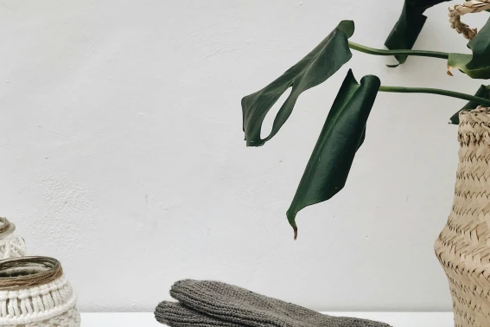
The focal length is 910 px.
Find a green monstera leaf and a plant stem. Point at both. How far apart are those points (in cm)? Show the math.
Green monstera leaf: pixel (335, 144), depth ≈ 66.0 cm
Plant stem: pixel (448, 92), depth ≈ 74.0 cm
Offset across the image ≈ 11.0 cm
Depth offset = 74.0 − 66.0 = 8.0 cm
Distance = √(offset across the image² + depth offset²) = √(11.0² + 8.0²) = 13.6 cm
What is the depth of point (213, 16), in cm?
94.8
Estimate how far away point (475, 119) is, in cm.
69.5
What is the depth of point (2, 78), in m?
0.960
